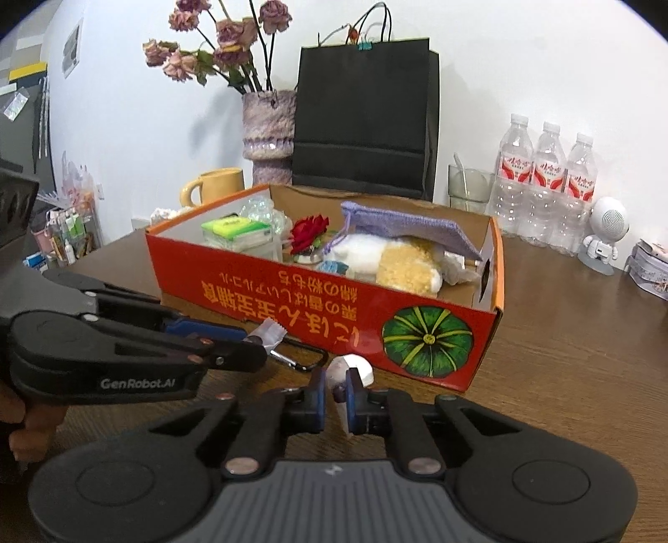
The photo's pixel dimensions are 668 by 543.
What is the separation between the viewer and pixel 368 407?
0.095m

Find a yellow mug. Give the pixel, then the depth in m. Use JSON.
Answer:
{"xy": [216, 186], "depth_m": 0.545}

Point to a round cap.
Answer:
[361, 363]

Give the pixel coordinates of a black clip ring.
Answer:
[299,355]

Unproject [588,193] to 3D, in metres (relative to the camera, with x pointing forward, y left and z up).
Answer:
(0.373, -0.428, 0.183)

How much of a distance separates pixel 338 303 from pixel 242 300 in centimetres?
9.1

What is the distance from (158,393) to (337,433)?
0.109 metres

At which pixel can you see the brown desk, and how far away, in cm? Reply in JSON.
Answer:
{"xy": [563, 355], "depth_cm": 23.0}

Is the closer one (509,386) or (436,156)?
(509,386)

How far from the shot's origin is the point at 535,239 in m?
0.481

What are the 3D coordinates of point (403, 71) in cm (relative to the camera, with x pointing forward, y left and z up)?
(38.3, -10.7, 36.2)

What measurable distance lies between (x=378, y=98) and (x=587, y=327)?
0.450 metres

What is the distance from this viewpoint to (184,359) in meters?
0.115

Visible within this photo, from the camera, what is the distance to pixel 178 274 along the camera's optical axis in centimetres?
27.7

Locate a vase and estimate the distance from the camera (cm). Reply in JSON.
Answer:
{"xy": [269, 130], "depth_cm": 53.6}

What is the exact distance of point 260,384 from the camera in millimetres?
209

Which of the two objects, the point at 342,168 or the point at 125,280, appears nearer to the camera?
the point at 125,280

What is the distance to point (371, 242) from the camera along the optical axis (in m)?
0.296

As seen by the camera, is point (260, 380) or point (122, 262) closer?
point (260, 380)

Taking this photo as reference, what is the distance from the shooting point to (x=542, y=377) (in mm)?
211

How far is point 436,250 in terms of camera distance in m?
0.274

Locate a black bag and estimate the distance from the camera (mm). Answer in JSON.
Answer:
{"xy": [363, 116], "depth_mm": 455}

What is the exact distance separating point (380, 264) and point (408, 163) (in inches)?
10.59
